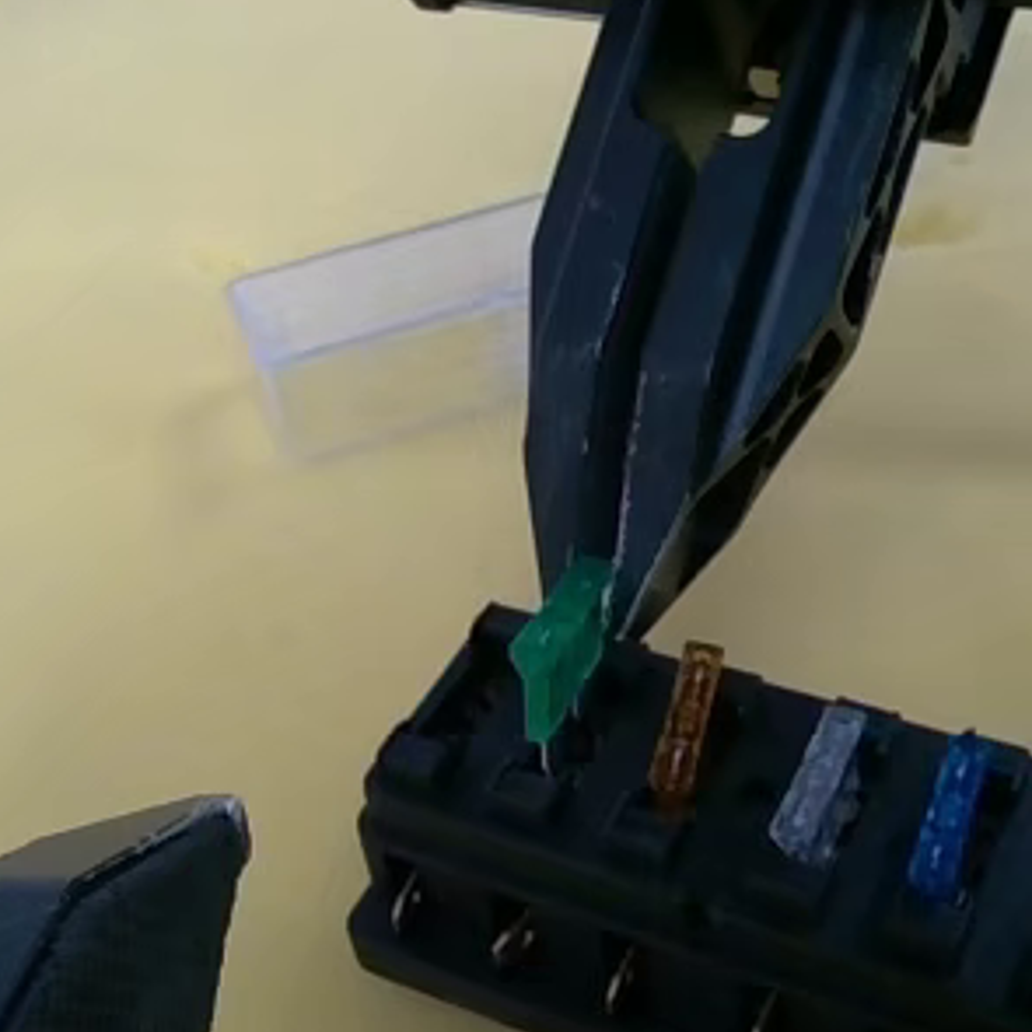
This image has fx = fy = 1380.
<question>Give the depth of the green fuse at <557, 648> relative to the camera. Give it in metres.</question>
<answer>About 0.15 metres.</answer>
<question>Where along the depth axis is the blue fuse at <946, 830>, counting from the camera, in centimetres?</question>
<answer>About 15 centimetres.</answer>
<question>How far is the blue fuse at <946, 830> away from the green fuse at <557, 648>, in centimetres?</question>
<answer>About 5 centimetres.</answer>
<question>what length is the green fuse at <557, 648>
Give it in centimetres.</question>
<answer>About 2 centimetres.</answer>
